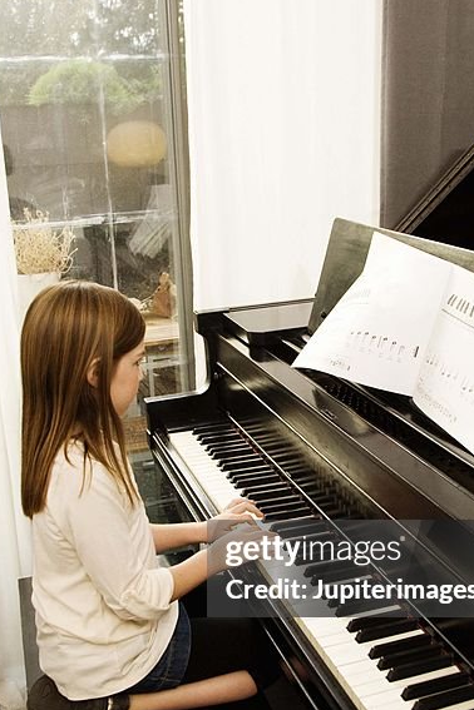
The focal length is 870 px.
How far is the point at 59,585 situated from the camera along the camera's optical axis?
1536mm

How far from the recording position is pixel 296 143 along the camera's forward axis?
8.59 ft

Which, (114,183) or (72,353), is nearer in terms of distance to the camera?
(72,353)

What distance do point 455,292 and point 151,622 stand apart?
2.60 ft

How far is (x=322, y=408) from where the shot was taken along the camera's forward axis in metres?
1.64

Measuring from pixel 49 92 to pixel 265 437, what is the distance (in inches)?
51.7

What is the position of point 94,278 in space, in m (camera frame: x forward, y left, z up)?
(2.81, 0.45, 0.24)

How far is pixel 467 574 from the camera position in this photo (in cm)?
118

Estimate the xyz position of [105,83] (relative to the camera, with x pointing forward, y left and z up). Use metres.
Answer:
(2.66, 0.39, 0.82)

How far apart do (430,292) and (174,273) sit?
1.50 metres

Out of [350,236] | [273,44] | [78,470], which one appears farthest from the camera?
[273,44]

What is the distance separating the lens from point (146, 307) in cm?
289

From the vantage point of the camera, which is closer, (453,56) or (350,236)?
(350,236)

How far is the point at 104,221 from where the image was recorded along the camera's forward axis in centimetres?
276

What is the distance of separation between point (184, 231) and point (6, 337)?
0.68 metres

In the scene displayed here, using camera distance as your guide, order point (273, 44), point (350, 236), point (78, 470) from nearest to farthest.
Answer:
1. point (78, 470)
2. point (350, 236)
3. point (273, 44)

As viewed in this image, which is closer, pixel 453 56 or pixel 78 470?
pixel 78 470

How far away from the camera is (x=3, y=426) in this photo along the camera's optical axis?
249 centimetres

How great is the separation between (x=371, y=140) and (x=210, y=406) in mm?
1021

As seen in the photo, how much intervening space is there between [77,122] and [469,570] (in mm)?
1952

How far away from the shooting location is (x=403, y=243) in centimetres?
164

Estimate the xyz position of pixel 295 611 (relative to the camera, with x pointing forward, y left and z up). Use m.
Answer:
(1.41, -0.09, -0.41)

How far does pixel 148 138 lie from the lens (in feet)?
8.98
